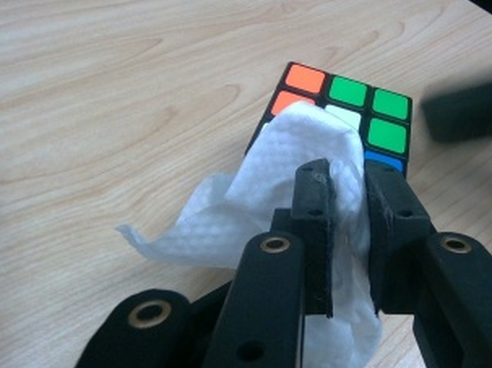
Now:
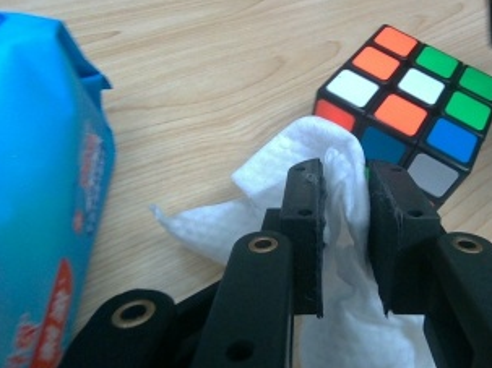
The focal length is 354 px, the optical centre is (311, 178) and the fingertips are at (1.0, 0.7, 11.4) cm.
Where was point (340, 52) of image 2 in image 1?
[239, 97]
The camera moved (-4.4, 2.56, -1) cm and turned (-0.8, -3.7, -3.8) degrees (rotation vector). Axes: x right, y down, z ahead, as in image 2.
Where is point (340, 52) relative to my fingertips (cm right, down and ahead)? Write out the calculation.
Match in image 1: (239, 97)
Lens distortion: small
Corrected for the turn = (239, 97) rotated by (0.8, 3.7, 3.8) degrees = (268, 89)
Parallax in x = 268 − 340 = -72 px
Pixels from centre = 268 − 311 = -43 px
Depth = (focal length × move right − pixels from centre × move ahead) / parallax = (354 × (-4.4) − (-43) × (-1)) / (-72) = (-1557.6 − 43) / (-72) = -1600.6 / (-72) = 22.2 cm
Right of the camera = (x − centre x) × depth / focal length = (340 − 311) × 22.2 / 354 = 1.8 cm
Down from the camera = (y − centre y) × depth / focal length = (52 − 178) × 22.2 / 354 = -7.9 cm
Offset = (right, down, depth) − fingertips = (1.8, -7.9, 22.2) − (1.0, 0.7, 11.4) = (0.8, -8.6, 10.8) cm
Would closing now pinch that exact spot? no
